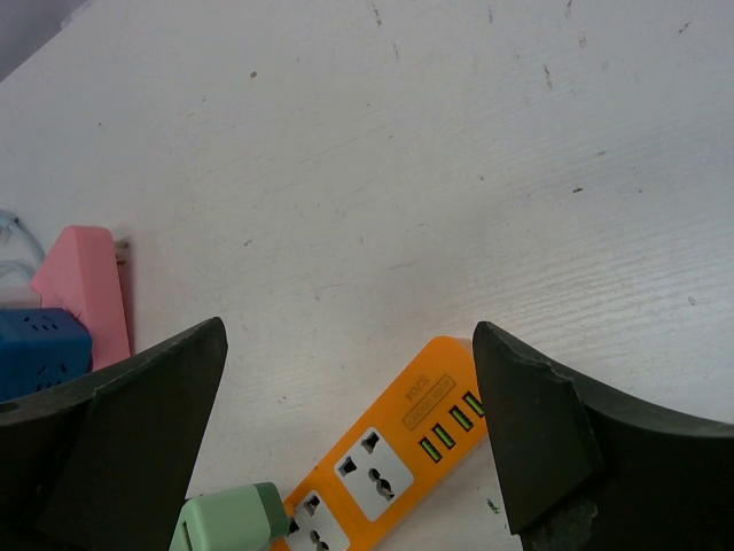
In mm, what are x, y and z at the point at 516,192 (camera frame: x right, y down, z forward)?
(81, -49, 244)

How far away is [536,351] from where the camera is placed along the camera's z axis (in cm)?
11.6

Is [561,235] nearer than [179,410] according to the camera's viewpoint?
No

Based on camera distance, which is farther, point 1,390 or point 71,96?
point 71,96

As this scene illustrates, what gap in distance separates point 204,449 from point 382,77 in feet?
0.943

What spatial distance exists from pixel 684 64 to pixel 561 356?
0.503ft

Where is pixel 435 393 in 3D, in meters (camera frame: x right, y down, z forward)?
(0.033, 0.053, 0.216)

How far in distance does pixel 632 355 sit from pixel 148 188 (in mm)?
393

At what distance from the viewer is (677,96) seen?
21.5 cm

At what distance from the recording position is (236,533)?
7.44 inches

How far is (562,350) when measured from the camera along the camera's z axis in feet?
0.723

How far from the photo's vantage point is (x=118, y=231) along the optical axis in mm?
412

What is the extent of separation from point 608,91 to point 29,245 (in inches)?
21.76

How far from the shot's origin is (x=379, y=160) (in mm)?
290

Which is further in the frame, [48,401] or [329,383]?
[329,383]

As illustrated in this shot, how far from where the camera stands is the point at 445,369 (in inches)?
8.49

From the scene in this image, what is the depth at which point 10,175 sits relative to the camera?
537 millimetres
